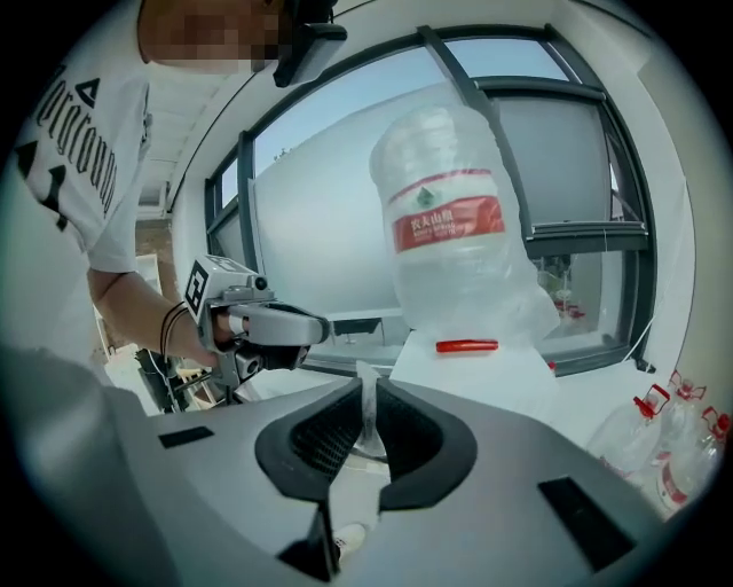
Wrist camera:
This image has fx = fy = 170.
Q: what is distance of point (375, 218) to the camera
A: 1012 mm
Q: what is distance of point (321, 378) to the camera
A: 1318 mm
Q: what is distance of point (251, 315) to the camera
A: 144 mm
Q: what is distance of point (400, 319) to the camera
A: 1050 mm
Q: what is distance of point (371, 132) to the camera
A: 932 mm
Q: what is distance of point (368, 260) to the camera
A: 1072 mm
